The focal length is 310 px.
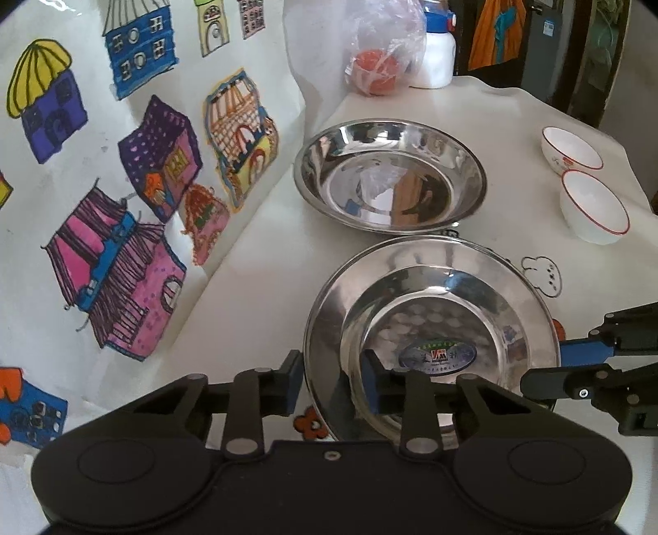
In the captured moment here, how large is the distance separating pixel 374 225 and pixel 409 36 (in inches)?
11.88

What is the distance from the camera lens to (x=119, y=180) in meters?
0.123

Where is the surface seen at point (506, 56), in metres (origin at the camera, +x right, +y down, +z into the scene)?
(0.654, -0.849, 0.770)

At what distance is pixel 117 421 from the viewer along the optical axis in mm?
57

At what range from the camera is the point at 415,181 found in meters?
0.254

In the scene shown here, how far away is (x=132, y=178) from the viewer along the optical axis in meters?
0.130

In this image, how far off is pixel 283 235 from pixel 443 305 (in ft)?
0.434

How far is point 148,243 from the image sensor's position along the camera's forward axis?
155 millimetres

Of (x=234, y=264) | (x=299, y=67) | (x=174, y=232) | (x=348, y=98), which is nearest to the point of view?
(x=174, y=232)

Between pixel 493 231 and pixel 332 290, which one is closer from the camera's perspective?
pixel 332 290

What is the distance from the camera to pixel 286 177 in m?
0.276

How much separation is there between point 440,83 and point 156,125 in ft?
1.403

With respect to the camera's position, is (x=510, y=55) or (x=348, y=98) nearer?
(x=348, y=98)

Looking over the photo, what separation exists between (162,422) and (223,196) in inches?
7.16

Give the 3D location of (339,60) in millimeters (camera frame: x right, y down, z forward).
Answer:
(10, -298, 332)

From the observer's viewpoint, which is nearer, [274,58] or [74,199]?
[74,199]

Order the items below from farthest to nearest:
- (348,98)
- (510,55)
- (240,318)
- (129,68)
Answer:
(510,55)
(348,98)
(240,318)
(129,68)

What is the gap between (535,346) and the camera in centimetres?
14.7

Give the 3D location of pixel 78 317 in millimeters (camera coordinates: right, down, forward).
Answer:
(-128, 17, 116)

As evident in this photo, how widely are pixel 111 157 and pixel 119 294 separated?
0.245 ft

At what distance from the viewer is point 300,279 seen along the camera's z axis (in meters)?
0.216

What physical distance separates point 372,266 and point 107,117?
0.549ft

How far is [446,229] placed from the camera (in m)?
0.231
